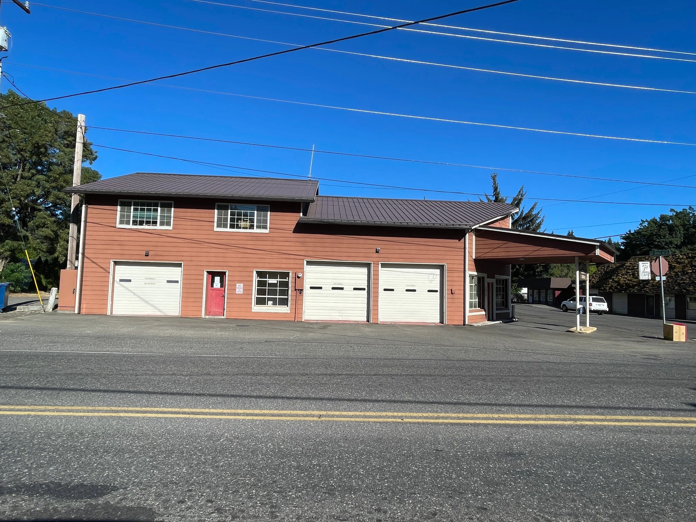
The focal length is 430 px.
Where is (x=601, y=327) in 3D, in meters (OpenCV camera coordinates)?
(12.73, 3.33, 21.81)

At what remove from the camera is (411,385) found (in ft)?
21.6

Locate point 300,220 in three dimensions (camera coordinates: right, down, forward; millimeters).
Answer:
(-2044, -1708, 18500)

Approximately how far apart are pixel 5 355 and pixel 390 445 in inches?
309

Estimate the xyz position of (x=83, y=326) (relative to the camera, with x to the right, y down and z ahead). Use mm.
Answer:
(-8396, 2070, 13805)

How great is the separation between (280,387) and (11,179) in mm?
37386

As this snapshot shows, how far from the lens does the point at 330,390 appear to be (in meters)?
6.16

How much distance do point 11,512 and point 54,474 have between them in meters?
0.54

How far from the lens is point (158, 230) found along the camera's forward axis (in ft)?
60.4

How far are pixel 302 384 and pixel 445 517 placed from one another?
12.4ft

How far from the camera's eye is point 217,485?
325cm

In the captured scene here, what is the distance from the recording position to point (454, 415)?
5.09 meters

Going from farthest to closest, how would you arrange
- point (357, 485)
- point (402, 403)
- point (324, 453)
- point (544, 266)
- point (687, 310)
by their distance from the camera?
point (544, 266) > point (687, 310) > point (402, 403) > point (324, 453) > point (357, 485)

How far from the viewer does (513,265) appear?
55.5 metres

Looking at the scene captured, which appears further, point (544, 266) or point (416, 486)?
point (544, 266)

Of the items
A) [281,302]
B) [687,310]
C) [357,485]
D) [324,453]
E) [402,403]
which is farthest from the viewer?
[687,310]

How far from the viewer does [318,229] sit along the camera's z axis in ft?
61.3

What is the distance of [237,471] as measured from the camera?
11.4 ft

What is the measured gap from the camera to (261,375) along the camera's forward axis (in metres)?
7.07

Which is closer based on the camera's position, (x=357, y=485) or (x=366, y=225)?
(x=357, y=485)

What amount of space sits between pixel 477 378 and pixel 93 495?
5.80m

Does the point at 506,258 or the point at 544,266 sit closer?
the point at 506,258

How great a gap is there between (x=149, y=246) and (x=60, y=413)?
1461 cm
